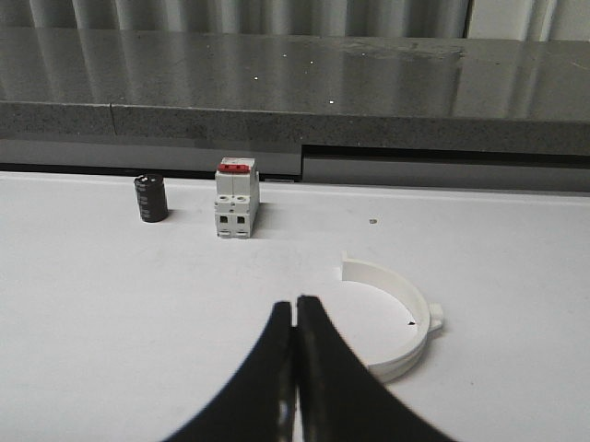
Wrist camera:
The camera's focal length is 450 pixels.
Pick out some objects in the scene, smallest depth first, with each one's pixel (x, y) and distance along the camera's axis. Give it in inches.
1. white curved plastic part: [428, 318], 13.6 in
2. black cylinder: [149, 188], 18.9 in

